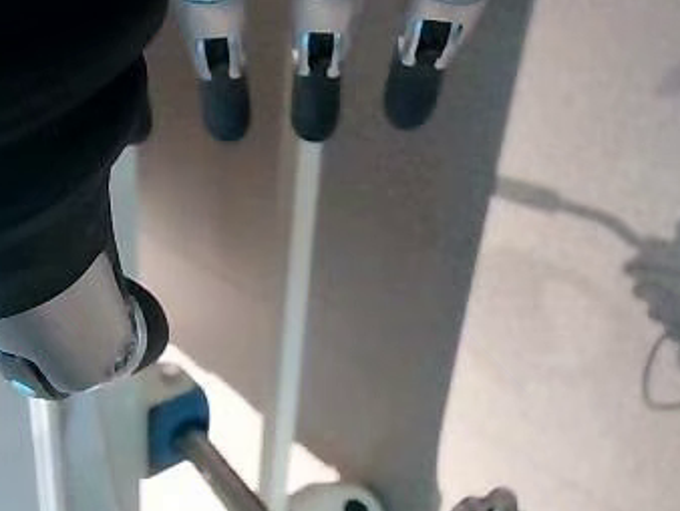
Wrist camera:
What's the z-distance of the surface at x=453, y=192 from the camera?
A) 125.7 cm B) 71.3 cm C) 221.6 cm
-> B
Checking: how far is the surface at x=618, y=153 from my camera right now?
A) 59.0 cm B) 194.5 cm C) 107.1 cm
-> A
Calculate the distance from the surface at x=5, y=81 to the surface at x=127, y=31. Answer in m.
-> 0.015 m
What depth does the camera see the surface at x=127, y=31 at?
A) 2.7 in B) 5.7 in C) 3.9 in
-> A
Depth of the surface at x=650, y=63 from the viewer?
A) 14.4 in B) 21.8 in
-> B
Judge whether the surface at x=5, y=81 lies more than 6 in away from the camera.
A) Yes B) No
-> B
